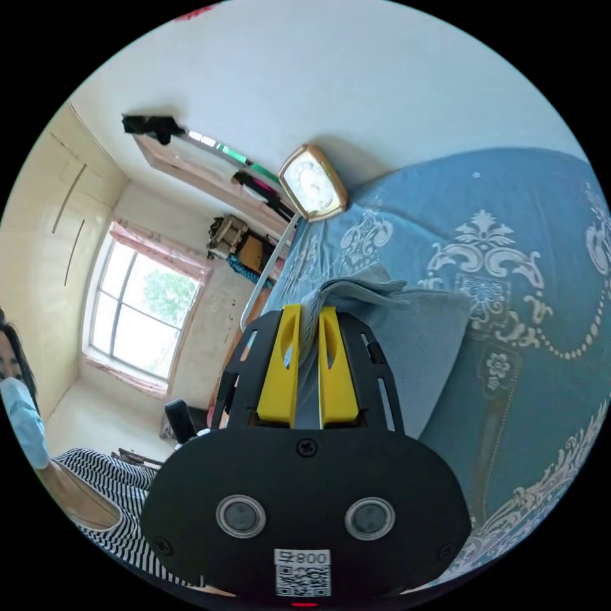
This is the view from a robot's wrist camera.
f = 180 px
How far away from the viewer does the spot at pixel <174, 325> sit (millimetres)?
3225 millimetres

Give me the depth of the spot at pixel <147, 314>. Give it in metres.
2.90 metres

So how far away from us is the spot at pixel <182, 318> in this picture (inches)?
129 inches

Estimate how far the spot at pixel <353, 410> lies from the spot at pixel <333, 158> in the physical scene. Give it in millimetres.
1098 millimetres

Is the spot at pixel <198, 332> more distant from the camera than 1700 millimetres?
yes

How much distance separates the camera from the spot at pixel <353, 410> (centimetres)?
6 centimetres

